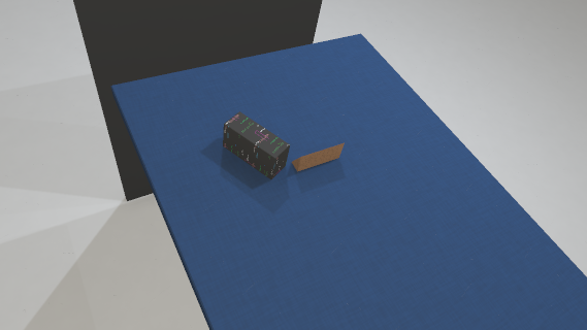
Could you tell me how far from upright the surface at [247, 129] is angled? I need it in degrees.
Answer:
90
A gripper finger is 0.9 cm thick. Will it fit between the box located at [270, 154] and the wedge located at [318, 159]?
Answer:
yes
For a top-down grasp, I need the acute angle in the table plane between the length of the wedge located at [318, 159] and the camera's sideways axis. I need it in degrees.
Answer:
28
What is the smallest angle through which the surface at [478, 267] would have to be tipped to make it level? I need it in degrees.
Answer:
0
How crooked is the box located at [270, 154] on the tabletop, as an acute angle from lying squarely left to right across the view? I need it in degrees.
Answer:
36
